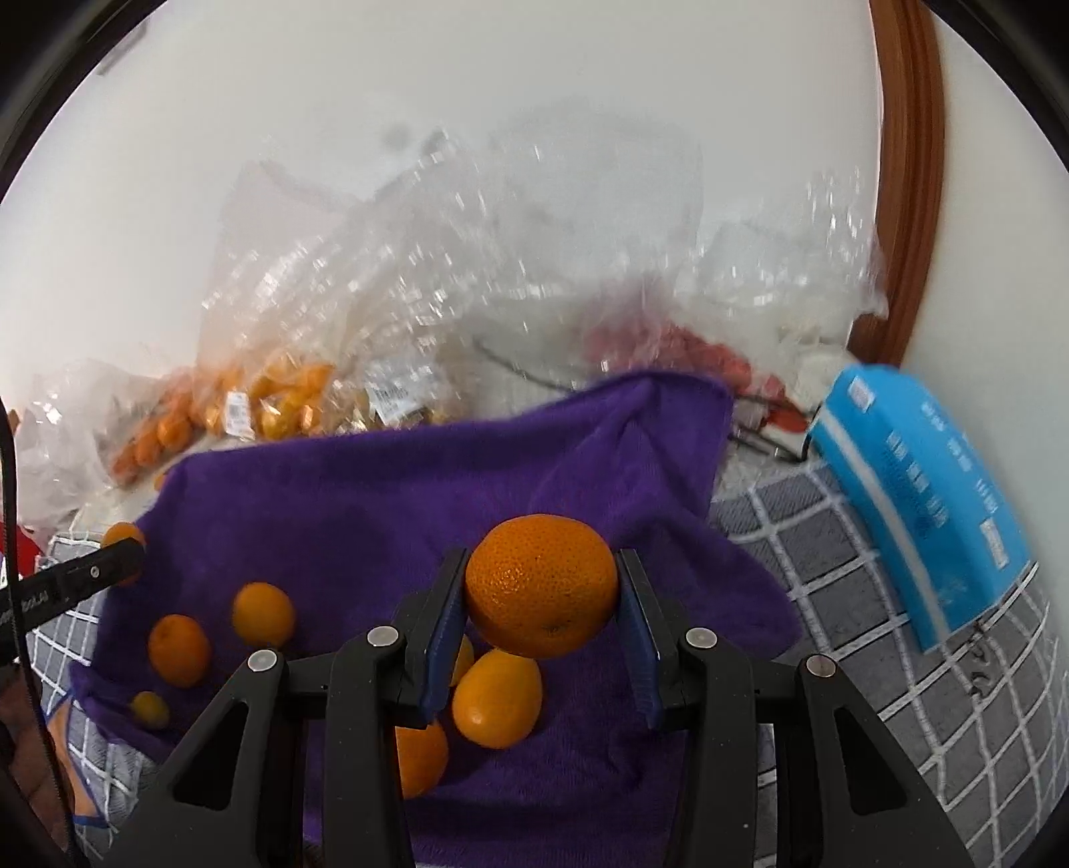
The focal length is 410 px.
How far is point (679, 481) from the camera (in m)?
0.197
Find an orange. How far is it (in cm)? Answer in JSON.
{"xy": [540, 579], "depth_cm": 9.3}
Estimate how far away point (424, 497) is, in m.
0.226
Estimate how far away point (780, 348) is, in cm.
27.6
